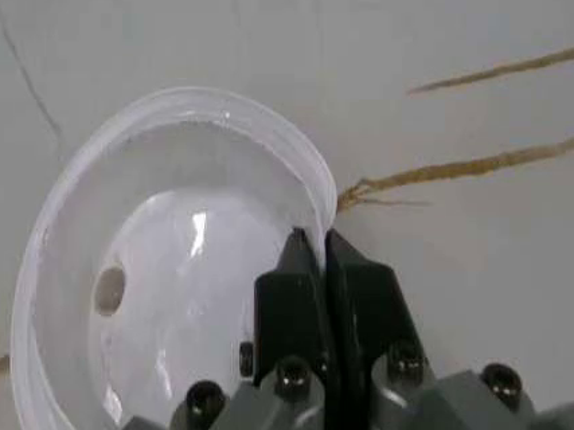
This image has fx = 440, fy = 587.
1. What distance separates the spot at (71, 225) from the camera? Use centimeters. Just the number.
13.4
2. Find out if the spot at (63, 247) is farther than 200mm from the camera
no
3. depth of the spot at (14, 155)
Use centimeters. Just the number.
16.1
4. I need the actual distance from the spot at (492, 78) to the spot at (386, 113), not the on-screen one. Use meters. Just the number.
0.039
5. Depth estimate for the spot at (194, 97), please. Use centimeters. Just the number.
14.2
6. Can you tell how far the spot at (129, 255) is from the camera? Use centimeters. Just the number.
14.0
